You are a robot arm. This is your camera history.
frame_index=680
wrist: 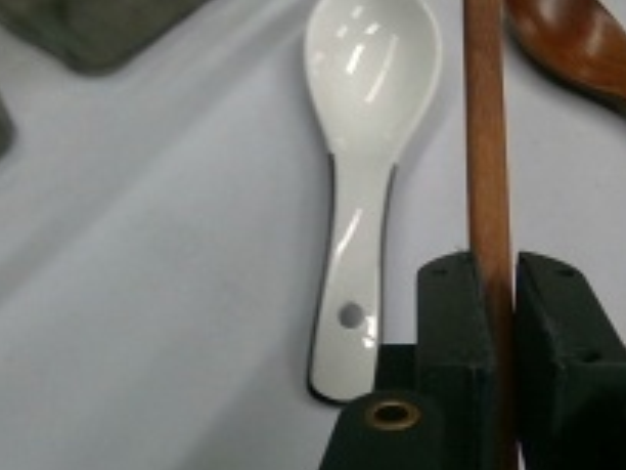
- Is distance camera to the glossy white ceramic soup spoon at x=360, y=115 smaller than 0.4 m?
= yes
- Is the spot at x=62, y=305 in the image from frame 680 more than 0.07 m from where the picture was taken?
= yes
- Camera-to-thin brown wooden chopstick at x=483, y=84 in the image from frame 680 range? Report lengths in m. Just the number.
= 0.115
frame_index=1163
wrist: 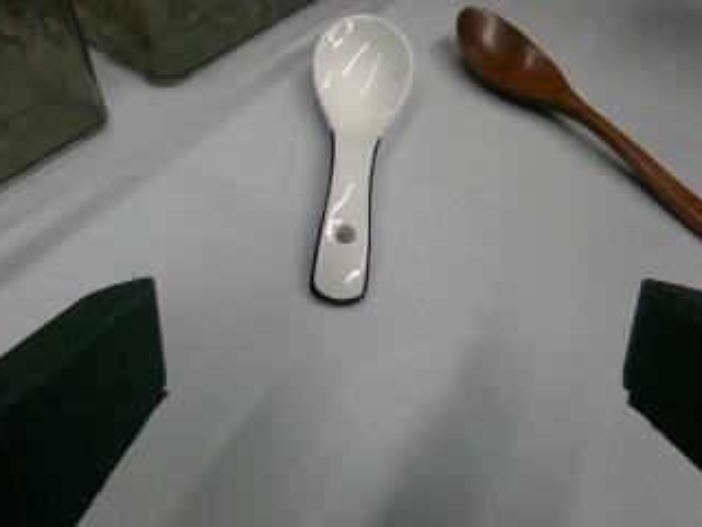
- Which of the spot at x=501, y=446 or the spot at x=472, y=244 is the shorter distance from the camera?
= spot at x=501, y=446
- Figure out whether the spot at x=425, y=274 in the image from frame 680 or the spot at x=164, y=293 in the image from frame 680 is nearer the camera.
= spot at x=425, y=274 in the image from frame 680
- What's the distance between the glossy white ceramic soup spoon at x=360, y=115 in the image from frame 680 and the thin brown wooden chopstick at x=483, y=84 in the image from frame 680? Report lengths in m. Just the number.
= 0.083
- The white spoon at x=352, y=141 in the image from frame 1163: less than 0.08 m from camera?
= no
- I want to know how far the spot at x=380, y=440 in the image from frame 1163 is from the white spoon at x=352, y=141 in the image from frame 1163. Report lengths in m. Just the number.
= 0.102
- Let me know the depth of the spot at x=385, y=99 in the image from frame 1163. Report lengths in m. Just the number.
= 0.192
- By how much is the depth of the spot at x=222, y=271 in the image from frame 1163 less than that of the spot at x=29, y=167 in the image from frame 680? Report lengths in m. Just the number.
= 0.048
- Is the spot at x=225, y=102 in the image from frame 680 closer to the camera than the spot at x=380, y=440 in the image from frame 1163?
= no
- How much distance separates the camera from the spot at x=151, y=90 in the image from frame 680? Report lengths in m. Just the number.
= 0.213
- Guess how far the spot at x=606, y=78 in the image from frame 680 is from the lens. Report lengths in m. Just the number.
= 0.215
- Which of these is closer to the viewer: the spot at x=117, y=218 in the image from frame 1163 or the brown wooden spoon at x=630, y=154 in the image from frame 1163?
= spot at x=117, y=218 in the image from frame 1163
